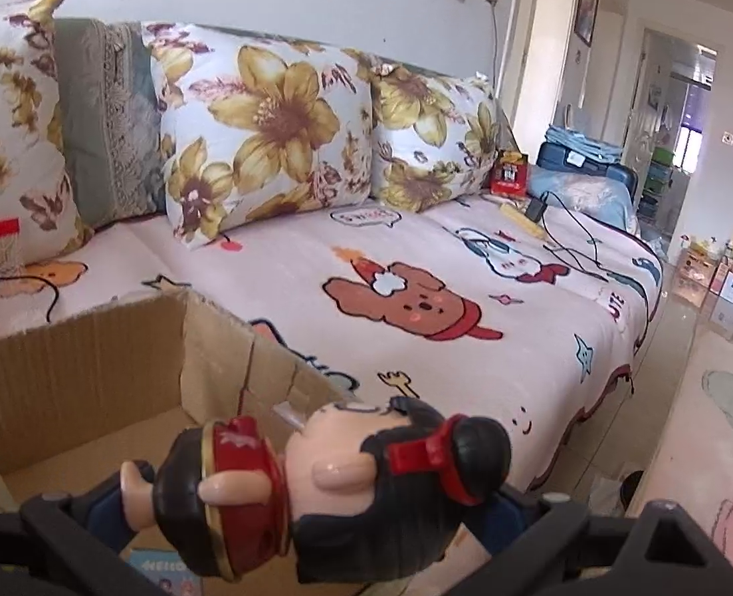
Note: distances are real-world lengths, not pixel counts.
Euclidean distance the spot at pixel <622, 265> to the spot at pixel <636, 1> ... 291 centimetres.
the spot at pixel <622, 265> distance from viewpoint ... 123 centimetres.
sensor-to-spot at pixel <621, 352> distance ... 87 centimetres.
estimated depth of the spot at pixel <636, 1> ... 275 centimetres.
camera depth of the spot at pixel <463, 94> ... 118 centimetres.
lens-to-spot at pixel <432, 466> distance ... 9 centimetres.
